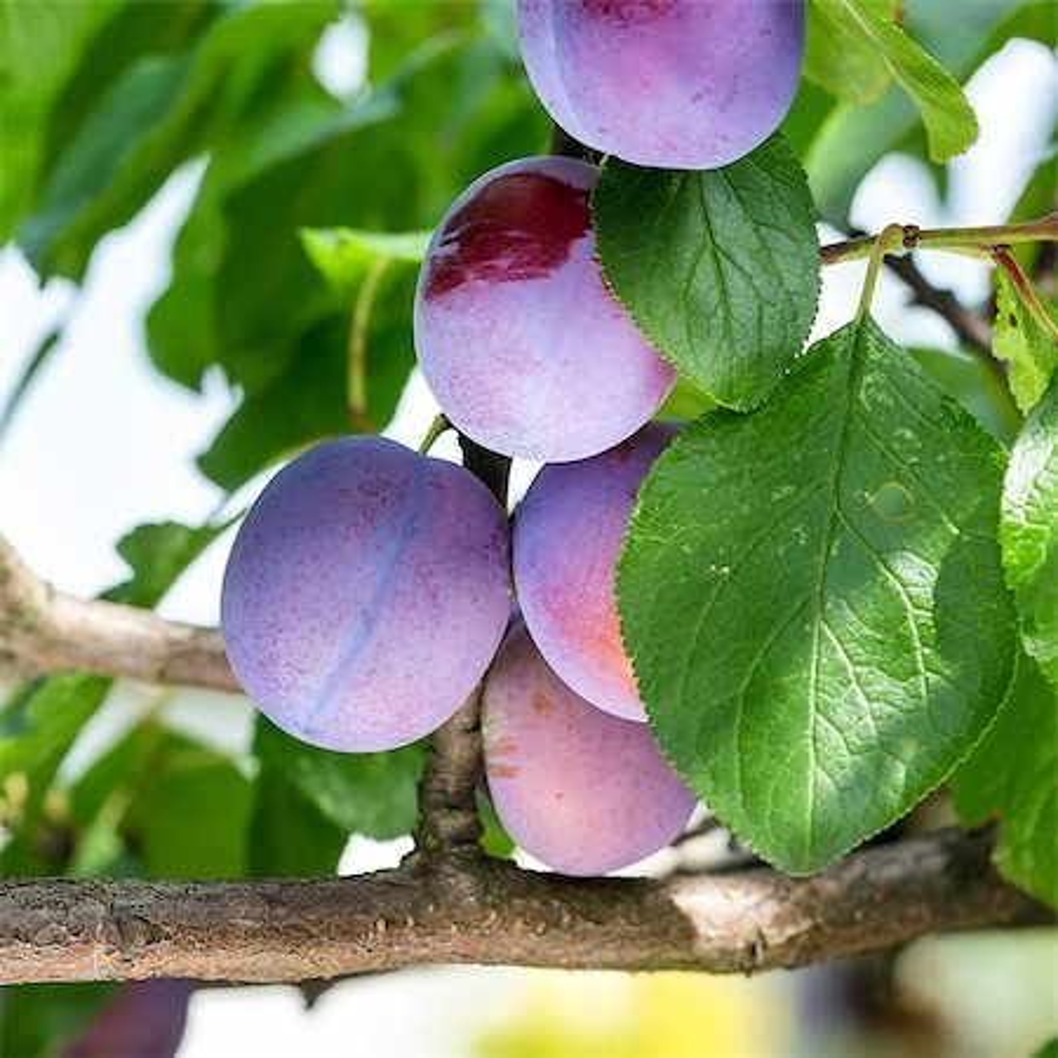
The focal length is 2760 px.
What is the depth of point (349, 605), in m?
0.409
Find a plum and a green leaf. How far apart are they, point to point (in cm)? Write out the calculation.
Plum: at (365, 593), depth ≈ 40.9 cm
Green leaf: at (819, 598), depth ≈ 39.1 cm
Offset across the image ≈ 6.5 cm
Depth offset = 40.9 − 39.1 = 1.8 cm
Total distance = √(offset across the image² + depth offset²) = √(6.5² + 1.8²) = 6.7 cm
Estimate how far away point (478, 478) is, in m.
0.429
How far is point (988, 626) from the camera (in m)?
0.394
